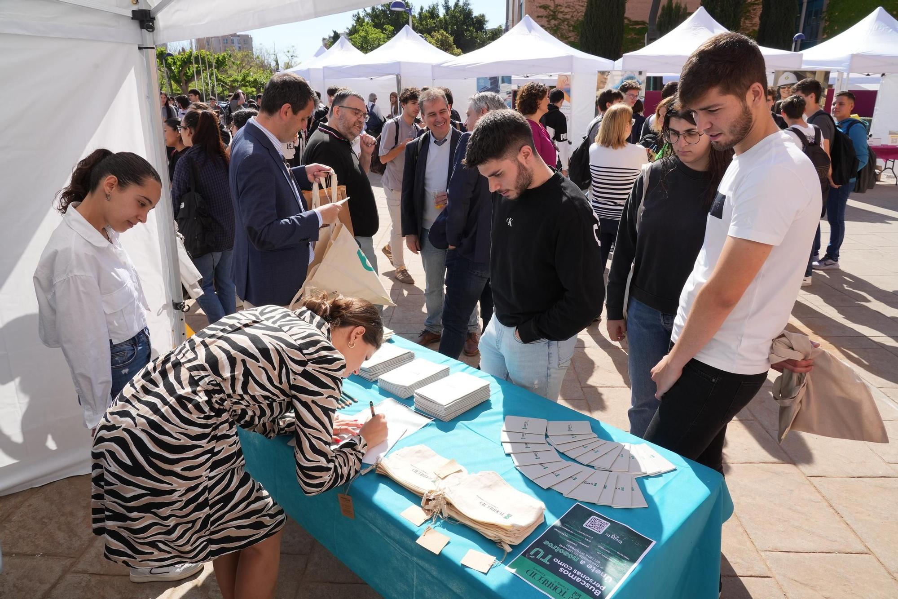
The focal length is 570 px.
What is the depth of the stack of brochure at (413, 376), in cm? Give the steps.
Edges: (386, 390), (442, 364)
Real size: about 24.0 cm
Size in pixels = sqrt((442 - 386)^2 + (390 - 364)^2) = 62 px
Depth = focal length * real size / size in pixels = 570 * 24.0 / 62 = 220.6 cm
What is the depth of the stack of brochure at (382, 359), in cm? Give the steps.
Edges: (359, 375), (408, 349)
Real size: about 22.9 cm
Size in pixels = sqrt((408 - 359)^2 + (375 - 349)^2) = 55 px
Depth = focal length * real size / size in pixels = 570 * 22.9 / 55 = 237.3 cm
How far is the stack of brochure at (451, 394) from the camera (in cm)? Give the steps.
Edges: (419, 410), (486, 380)
Real size: about 26.3 cm
Size in pixels = sqrt((486 - 419)^2 + (410 - 380)^2) = 73 px
Depth = focal length * real size / size in pixels = 570 * 26.3 / 73 = 205.4 cm
